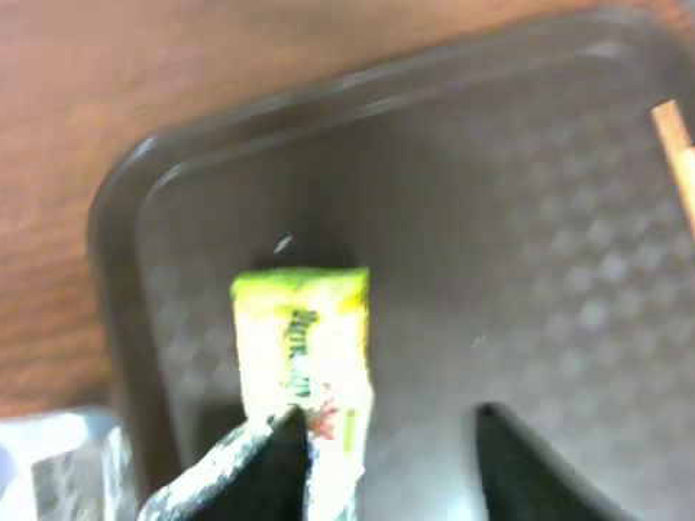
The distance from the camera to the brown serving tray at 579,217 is 216 mm.
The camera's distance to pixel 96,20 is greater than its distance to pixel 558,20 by 36 mm.
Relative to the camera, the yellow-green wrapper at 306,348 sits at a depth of 203 mm.
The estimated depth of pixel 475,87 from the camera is 234 mm.
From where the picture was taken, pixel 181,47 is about 257 mm away.
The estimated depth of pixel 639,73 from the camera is 225 mm.
